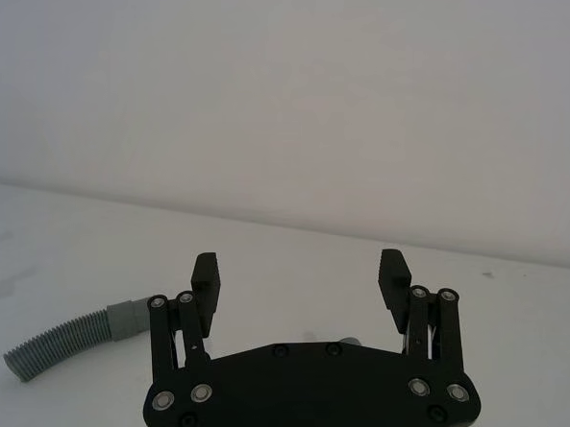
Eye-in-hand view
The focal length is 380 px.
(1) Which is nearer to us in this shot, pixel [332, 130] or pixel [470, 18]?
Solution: Pixel [470, 18].
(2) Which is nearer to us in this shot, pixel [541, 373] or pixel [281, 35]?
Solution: Pixel [541, 373].
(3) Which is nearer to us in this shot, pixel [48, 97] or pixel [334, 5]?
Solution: Pixel [334, 5].
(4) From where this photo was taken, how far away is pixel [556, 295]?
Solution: Approximately 35.8 centimeters.
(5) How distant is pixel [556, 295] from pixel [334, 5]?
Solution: Approximately 33.9 centimeters.
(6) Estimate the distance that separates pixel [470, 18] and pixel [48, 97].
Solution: Approximately 44.5 centimeters.
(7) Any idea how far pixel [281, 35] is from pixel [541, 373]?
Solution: Approximately 35.5 centimeters.
